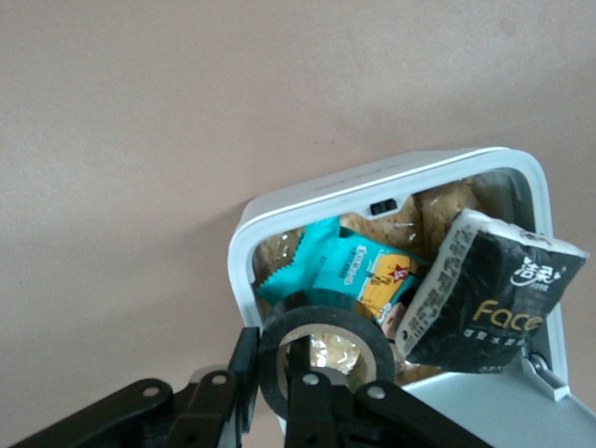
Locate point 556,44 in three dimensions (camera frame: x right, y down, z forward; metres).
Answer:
(0.193, -0.134, 0.286)

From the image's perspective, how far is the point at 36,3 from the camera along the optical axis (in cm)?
24.8

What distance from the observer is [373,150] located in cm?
28.8

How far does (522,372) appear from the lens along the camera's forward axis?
0.210m

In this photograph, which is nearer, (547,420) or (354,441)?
(354,441)

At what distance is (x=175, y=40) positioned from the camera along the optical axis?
260mm

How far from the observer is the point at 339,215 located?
0.596 ft

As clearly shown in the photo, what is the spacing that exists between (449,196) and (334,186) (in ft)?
0.231

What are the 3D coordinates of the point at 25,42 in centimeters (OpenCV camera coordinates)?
(-17.9, -11.9, 25.2)

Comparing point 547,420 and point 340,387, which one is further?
point 547,420

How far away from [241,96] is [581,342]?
354mm

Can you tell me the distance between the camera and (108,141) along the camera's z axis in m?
0.269

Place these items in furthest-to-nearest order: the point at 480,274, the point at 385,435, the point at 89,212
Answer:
the point at 89,212 > the point at 480,274 > the point at 385,435

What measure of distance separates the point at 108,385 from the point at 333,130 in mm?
262

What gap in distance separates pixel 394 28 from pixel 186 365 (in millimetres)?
297

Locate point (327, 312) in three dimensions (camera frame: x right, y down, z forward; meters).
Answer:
(0.011, 0.033, 0.144)

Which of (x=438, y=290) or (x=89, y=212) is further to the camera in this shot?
(x=89, y=212)

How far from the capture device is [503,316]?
166 mm

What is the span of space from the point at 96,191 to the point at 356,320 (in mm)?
217

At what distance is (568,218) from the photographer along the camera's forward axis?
314 mm

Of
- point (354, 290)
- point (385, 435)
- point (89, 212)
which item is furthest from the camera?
point (89, 212)

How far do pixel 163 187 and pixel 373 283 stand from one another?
17.1cm

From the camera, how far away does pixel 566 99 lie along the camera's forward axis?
295 millimetres
